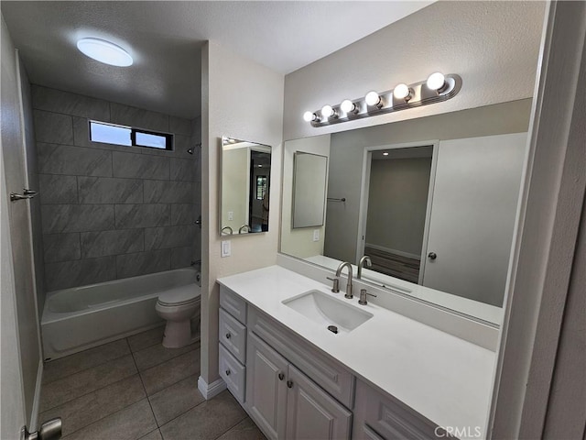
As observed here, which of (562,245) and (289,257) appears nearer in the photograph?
(562,245)

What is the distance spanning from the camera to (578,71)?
317 mm

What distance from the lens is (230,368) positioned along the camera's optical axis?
1741mm

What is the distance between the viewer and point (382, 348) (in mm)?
1089

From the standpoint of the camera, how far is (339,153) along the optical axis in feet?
5.84

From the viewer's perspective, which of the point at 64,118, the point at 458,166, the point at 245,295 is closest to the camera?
the point at 458,166

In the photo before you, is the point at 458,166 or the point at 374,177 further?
the point at 374,177

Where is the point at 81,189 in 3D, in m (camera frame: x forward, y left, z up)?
(2.67, 2.33, 0.34)

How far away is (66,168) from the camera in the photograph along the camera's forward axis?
2.56 meters

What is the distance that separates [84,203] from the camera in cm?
270

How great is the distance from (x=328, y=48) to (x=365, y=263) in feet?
4.84

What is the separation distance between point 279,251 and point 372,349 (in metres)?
1.24

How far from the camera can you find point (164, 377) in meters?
2.04

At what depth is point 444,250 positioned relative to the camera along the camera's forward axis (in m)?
1.34

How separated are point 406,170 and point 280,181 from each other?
1.04m

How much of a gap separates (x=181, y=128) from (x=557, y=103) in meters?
3.70

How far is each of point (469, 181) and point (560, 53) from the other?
1044mm

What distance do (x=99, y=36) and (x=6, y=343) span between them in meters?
1.87

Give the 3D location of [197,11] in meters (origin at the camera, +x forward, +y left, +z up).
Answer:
(1.32, 0.52, 1.14)

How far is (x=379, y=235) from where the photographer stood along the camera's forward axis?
5.23ft

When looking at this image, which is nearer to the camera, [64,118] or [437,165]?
[437,165]

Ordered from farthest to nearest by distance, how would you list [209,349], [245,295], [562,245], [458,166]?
[209,349] > [245,295] > [458,166] > [562,245]

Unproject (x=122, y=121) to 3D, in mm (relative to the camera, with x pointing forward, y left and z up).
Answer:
(2844, 2008, 1157)
